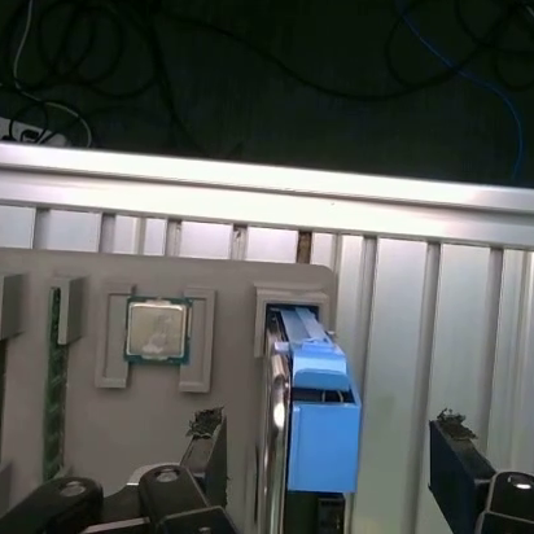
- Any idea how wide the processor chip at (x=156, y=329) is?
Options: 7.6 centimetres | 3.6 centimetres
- 3.6 centimetres
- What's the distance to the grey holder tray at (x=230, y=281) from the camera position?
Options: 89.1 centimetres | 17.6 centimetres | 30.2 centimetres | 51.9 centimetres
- 30.2 centimetres
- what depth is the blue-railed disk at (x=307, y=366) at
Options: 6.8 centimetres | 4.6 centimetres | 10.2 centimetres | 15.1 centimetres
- 15.1 centimetres
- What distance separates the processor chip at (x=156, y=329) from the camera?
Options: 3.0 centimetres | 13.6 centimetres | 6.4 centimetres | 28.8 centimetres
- 28.8 centimetres
